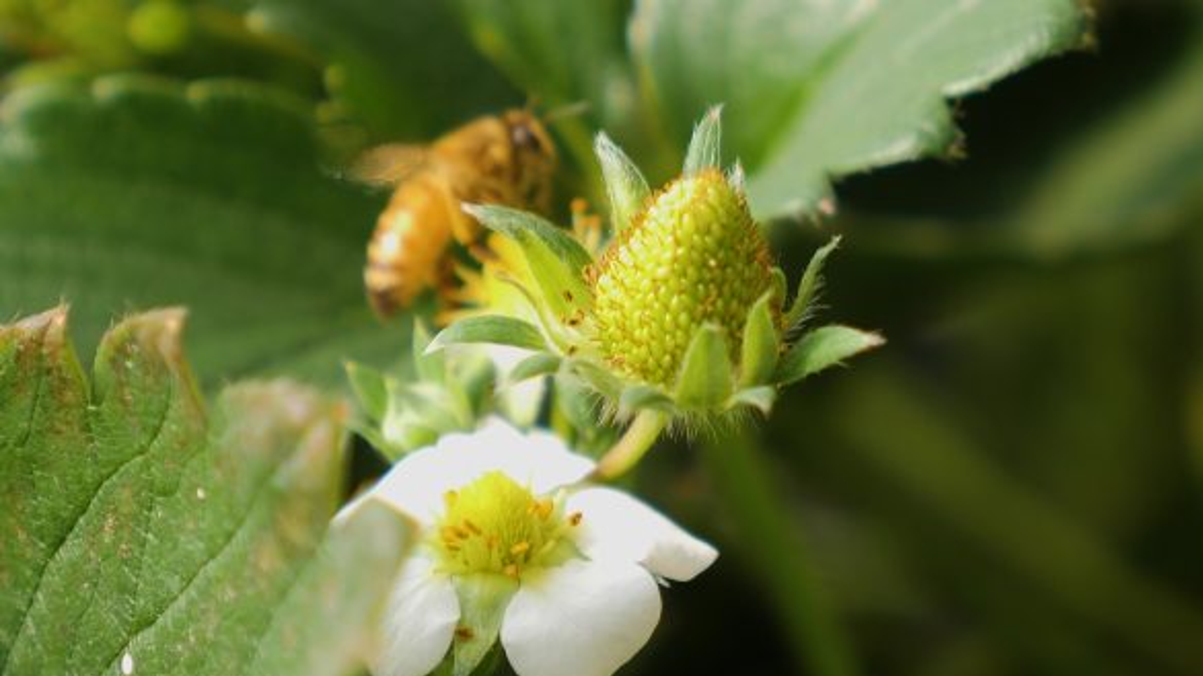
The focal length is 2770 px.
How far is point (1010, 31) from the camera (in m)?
0.190
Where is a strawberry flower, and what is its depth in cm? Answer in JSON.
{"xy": [519, 564], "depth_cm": 16.9}
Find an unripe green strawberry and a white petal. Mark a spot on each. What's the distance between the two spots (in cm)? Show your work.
Unripe green strawberry: pixel (679, 278), depth ~ 16.9 cm
White petal: pixel (578, 623), depth ~ 16.4 cm
Gap across the image ~ 2.1 cm
Depth gap = 16.9 - 16.4 = 0.5 cm
Total distance = sqrt(gap across the image**2 + depth gap**2) = sqrt(2.1**2 + 0.5**2) = 2.2 cm
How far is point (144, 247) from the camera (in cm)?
22.1
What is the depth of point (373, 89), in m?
0.233
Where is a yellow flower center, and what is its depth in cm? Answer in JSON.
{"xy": [500, 529], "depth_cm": 17.0}
